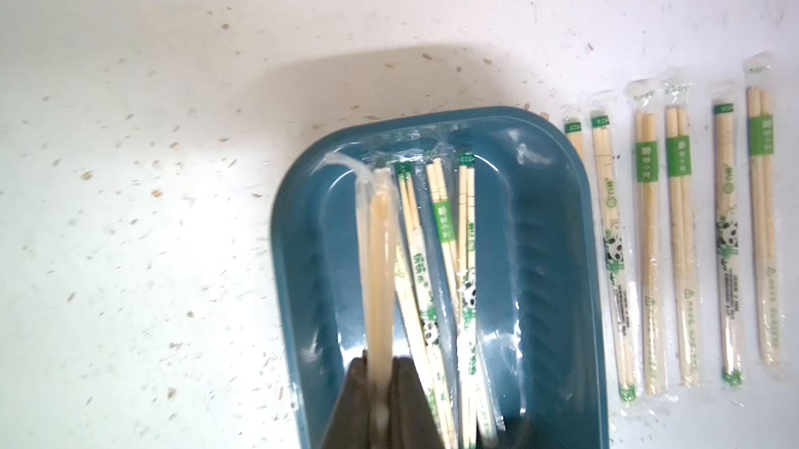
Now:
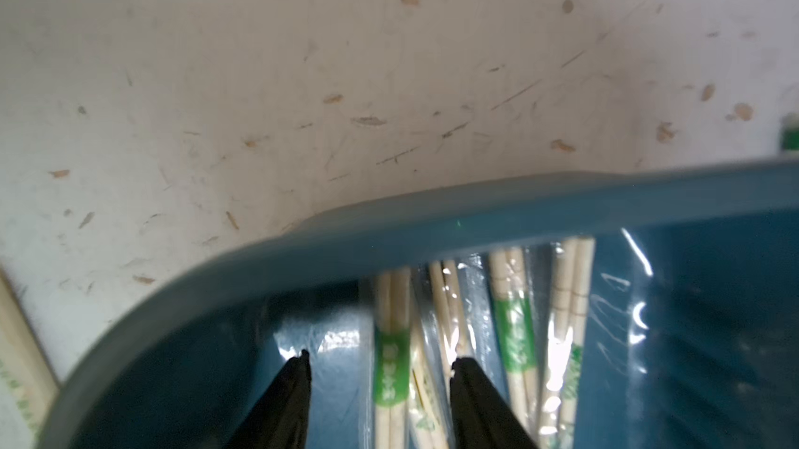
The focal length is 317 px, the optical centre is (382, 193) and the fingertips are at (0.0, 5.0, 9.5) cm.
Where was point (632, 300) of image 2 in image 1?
[503, 205]
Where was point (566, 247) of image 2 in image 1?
[460, 172]
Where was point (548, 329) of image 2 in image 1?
[459, 213]
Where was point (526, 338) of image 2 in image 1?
[448, 222]
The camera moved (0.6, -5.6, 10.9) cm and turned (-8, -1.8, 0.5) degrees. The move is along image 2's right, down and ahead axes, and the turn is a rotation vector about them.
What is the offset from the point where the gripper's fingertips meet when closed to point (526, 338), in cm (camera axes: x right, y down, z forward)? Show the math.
Match in image 1: (448, 222)
Lens distortion: small
Without the rotation = (448, 222) rotated by (8, 1.8, -0.5) degrees = (458, 177)
Parallax in y = 177 - 338 = -161 px
Pixels from centre = 177 - 193 = -16 px
Depth = (focal length * move down - pixels from centre * move ahead) / parallax = (317 * (-5.6) - (-16) * 10.9) / (-161) = (-1775.2 - (-174.4)) / (-161) = -1600.8 / (-161) = 9.9 cm
Right of the camera: about 4.6 cm
Down from the camera: about 4.3 cm
Offset = (right, down, depth) - fingertips = (4.6, 4.3, 9.9) - (0.0, 5.0, 9.5) = (4.6, -0.7, 0.4) cm
Between the fingers? maybe
